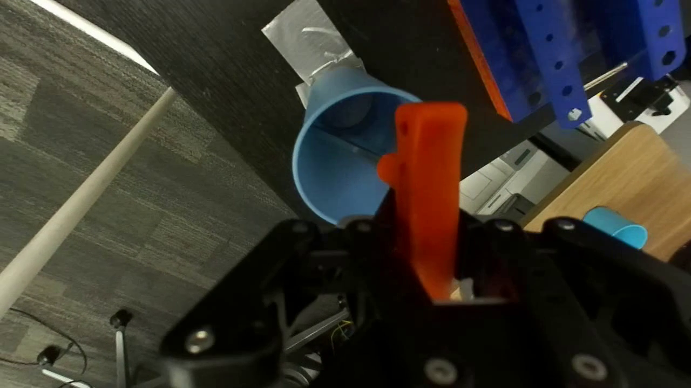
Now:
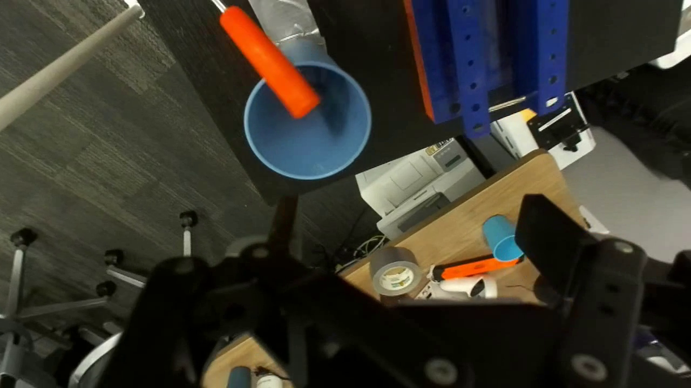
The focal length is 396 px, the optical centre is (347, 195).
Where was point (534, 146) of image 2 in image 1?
[616, 120]
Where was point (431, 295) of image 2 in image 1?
hidden
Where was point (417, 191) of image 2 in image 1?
[490, 197]
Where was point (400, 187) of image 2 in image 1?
[469, 197]
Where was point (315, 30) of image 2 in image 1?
[348, 52]
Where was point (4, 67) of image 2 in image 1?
[77, 167]
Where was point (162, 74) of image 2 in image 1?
[212, 139]
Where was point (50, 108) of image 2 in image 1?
[121, 194]
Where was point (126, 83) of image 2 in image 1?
[181, 155]
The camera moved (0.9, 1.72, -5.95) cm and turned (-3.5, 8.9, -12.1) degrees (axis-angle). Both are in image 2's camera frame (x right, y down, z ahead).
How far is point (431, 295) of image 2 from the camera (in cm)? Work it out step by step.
Same point in image 1: hidden, so can't triangulate
Estimated depth: about 99.9 cm
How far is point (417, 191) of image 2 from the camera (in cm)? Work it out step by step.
Same point in image 1: (490, 197)
Lens distortion: small
With the camera's turn undone = (490, 197) rotated by (3.5, -8.9, 12.1) degrees = (423, 196)
Parallax in x = 423 - 417 = 6 px, too small to triangulate
Estimated depth: about 148.8 cm
